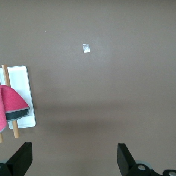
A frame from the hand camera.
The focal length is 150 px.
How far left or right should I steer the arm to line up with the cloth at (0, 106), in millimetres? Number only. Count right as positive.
-236

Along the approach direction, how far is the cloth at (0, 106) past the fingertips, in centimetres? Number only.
25.3

